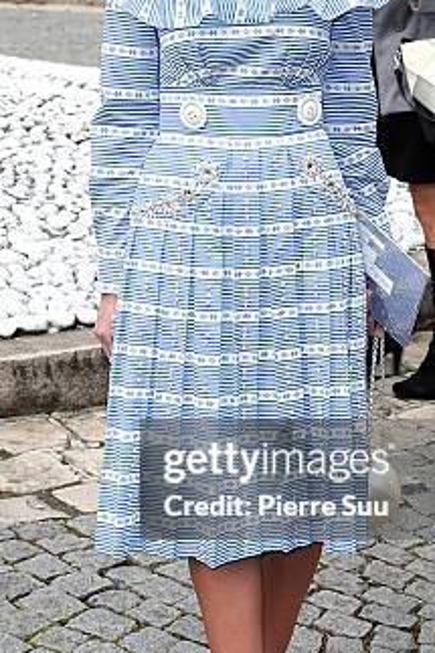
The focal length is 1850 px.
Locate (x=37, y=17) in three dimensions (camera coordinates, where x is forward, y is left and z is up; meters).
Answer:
(17.08, 1.67, 2.87)

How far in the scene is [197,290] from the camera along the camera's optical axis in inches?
130

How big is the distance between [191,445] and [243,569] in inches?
9.9

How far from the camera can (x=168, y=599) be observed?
4479 millimetres

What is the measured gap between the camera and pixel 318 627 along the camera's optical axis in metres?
4.34

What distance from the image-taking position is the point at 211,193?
3.27 metres

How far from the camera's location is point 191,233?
10.8 ft

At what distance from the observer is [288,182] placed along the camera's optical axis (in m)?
3.29

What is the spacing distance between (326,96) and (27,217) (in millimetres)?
4171

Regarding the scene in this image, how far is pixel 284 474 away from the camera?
338 cm

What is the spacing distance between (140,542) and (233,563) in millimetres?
181

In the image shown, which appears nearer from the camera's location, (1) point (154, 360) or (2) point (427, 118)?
(1) point (154, 360)

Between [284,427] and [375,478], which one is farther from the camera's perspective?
[375,478]

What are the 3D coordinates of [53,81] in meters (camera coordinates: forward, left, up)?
(10.80, 0.96, 1.44)

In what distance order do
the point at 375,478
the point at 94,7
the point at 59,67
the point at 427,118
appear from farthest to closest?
the point at 94,7
the point at 59,67
the point at 427,118
the point at 375,478

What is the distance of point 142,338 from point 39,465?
2156 millimetres

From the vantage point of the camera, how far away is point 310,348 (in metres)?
3.35

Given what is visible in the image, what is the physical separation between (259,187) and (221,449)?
0.48m

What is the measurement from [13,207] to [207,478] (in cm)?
445

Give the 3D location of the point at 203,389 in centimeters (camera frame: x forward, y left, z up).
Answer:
(331, 3, -11)

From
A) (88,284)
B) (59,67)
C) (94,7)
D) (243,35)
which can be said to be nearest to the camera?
(243,35)

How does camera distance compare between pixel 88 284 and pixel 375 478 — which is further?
pixel 88 284

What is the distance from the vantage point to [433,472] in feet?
17.9
